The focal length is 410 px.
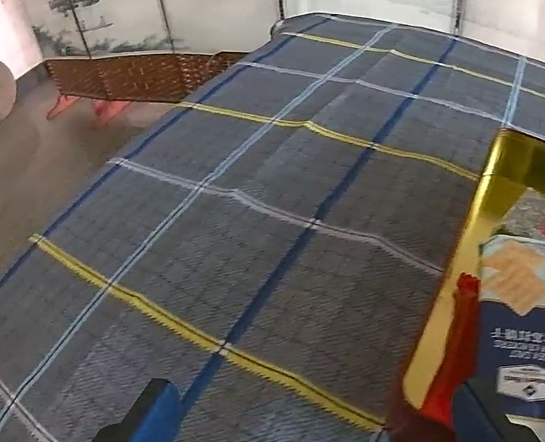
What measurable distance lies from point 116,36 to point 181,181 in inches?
57.80

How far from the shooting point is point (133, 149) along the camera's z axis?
39.1 centimetres

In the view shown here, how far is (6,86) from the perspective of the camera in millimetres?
2133

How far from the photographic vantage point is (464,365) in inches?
6.13

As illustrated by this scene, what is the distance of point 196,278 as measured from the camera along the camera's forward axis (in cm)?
26.4

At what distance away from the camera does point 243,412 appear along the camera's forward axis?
0.196 m

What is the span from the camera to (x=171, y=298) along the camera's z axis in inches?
10.06

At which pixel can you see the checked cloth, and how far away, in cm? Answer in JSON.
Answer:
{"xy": [250, 235], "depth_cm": 28.5}

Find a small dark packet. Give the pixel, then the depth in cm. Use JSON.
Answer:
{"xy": [534, 215], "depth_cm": 23.1}

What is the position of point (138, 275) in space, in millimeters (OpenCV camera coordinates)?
(-94, 36, 273)

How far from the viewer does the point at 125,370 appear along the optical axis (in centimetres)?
22.3

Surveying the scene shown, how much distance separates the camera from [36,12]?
1569mm

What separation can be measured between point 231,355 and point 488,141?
291mm

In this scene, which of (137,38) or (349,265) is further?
(137,38)

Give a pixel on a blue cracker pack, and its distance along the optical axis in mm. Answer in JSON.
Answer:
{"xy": [534, 348], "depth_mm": 147}

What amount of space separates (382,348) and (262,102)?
293 mm

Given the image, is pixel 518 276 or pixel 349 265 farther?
pixel 349 265

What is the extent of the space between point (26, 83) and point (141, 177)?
2.765 m

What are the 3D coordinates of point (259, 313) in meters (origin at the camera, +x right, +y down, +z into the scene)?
(-0.008, 0.055, 0.239)

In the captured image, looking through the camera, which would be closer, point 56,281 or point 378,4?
point 56,281
